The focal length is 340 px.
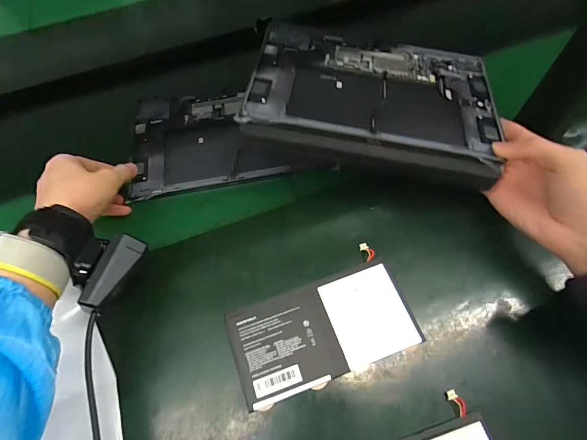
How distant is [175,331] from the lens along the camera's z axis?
34.1cm

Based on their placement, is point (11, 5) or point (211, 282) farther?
point (11, 5)

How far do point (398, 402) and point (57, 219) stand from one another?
1.059ft

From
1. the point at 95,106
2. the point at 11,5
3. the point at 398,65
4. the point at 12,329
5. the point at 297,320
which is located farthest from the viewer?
the point at 11,5

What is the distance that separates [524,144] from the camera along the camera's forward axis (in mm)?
309

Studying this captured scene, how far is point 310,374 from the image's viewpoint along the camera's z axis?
1.027ft

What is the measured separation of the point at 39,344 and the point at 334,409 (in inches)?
9.09

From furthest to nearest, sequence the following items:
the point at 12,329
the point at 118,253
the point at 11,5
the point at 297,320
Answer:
the point at 11,5 → the point at 297,320 → the point at 118,253 → the point at 12,329

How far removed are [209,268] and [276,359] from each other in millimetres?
115

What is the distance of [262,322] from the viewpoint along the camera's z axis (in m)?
0.335

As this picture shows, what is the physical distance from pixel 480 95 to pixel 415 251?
181 millimetres

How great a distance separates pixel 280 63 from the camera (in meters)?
0.369

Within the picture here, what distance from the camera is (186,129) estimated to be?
18.30 inches

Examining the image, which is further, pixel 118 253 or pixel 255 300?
pixel 255 300

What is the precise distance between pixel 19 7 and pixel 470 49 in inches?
37.22

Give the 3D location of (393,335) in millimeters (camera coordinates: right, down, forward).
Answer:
(96, 111, 330)

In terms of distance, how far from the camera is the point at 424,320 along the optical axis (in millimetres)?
335

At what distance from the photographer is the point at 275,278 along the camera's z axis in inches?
14.05

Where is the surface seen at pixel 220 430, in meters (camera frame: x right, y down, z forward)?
(-0.063, 0.183, 0.299)

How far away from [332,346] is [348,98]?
0.815 feet

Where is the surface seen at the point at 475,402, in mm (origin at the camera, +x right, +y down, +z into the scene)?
(161, 161, 305)

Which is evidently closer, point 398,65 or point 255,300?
point 255,300

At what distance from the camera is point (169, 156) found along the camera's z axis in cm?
44.6
